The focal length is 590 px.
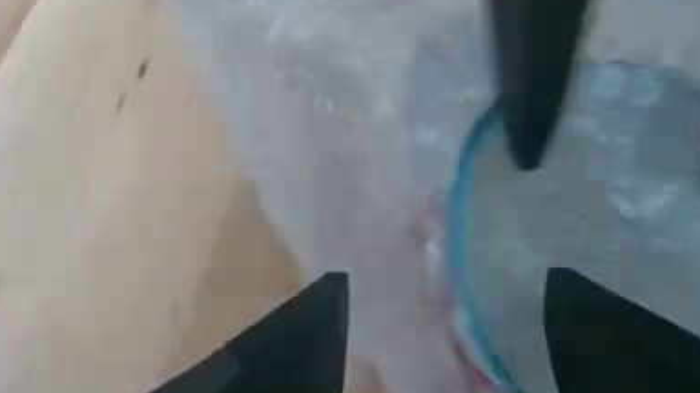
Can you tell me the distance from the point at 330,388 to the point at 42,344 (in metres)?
0.139

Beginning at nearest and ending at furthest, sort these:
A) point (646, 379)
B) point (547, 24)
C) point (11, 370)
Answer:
point (646, 379), point (547, 24), point (11, 370)

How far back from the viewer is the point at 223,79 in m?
0.234

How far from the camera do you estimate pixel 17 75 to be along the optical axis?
0.700ft

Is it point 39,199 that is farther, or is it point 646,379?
point 39,199

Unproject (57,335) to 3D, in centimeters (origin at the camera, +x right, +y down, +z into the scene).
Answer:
(-9.1, 4.4, 19.1)

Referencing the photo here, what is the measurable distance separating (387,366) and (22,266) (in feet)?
0.408

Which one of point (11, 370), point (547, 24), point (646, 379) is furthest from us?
point (11, 370)

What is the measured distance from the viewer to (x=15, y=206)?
201 mm

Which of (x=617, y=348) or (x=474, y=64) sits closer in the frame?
(x=617, y=348)

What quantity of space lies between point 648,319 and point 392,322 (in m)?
0.137

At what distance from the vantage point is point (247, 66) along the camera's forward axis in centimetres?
23.7

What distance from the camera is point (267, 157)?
0.227 m

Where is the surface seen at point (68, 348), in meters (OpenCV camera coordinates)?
(-0.088, 0.048, 0.190)

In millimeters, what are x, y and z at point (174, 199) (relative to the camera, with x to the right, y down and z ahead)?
(-62, 1, 214)

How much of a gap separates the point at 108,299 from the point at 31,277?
24mm

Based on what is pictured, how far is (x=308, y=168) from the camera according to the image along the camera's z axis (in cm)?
22.8

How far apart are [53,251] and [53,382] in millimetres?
42

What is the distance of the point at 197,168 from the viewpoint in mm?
221

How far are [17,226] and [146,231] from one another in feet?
0.131

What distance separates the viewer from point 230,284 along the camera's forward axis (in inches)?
8.21

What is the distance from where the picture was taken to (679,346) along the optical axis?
0.071 metres

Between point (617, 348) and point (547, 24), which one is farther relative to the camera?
point (547, 24)
